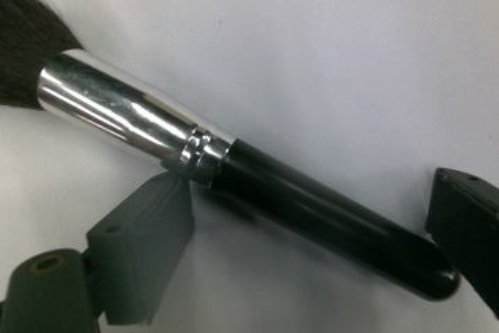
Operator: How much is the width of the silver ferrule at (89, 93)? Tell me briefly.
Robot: In reality, the silver ferrule at (89, 93) is 1.8 centimeters wide.
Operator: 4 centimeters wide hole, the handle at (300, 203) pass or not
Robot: Yes.
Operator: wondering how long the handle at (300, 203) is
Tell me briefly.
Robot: Tip to tip, the handle at (300, 203) measures about 7.0 centimeters.
